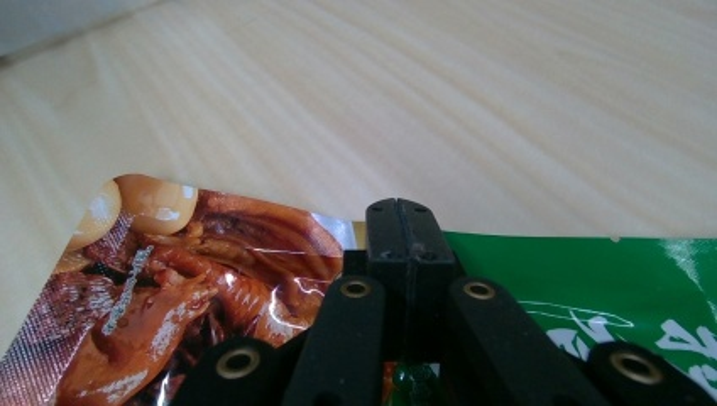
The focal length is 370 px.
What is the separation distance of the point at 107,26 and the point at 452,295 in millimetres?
223

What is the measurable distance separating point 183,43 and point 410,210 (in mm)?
159

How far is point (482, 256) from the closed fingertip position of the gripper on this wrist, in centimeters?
3.1

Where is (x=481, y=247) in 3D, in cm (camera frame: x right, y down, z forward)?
(3.8, 1.4, 11.4)

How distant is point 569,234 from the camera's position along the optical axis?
114 mm

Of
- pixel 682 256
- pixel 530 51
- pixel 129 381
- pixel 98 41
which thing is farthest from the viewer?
pixel 98 41

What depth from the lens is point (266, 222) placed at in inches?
4.07

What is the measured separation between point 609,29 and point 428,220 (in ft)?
0.497

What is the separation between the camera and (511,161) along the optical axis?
131 mm

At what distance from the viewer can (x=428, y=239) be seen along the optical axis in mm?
80

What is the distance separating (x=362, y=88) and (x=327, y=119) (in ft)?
0.073

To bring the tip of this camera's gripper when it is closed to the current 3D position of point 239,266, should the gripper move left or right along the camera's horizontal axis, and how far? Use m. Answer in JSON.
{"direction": "left", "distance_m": 0.039}

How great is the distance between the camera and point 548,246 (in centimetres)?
11.4

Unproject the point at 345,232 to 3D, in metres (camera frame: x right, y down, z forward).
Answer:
(-0.003, 0.008, 0.101)

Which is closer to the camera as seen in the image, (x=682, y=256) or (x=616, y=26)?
(x=682, y=256)

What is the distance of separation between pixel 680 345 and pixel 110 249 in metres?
0.161

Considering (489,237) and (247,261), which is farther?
(489,237)

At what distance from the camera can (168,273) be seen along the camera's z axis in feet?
0.305

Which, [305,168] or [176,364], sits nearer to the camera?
[176,364]

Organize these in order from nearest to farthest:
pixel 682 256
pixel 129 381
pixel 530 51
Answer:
pixel 129 381 < pixel 682 256 < pixel 530 51

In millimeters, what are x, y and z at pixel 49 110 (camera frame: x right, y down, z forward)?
(-137, -41, 162)

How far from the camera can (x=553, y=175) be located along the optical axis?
0.414 ft

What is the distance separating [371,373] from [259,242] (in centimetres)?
5.5

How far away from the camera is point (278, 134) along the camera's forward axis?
14.5cm

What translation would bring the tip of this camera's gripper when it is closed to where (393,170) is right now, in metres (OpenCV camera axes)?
(0.004, -0.018, 0.019)

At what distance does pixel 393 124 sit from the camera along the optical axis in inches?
5.66

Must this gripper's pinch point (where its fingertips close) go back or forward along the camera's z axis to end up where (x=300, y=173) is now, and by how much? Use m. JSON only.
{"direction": "forward", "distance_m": 0.021}
